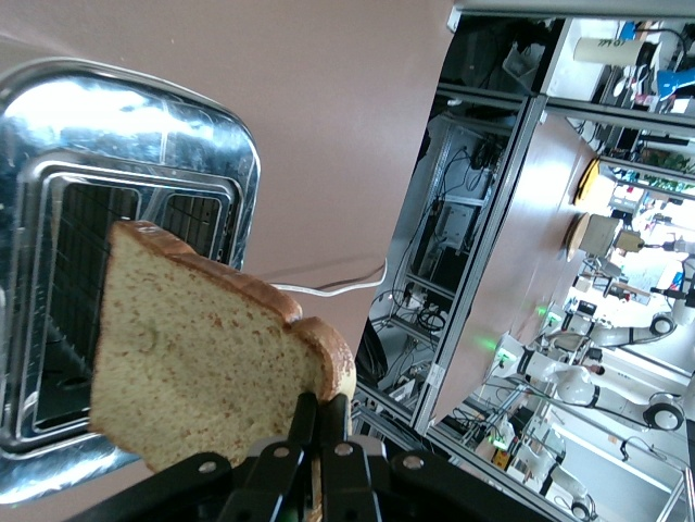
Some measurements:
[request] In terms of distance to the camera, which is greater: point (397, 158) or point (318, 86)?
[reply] point (397, 158)
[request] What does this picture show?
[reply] A black gripper holds a slice of bread by a shiny metal toaster, with robot arms and work tables in a lab behind.
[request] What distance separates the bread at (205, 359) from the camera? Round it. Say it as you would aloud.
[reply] sixteen centimetres
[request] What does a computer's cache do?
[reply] It keeps often-used data close at hand so it can be fetched faster.
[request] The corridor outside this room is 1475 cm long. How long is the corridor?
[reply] 1475 cm
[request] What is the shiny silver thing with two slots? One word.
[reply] Toaster
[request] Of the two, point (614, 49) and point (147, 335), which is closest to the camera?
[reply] point (147, 335)
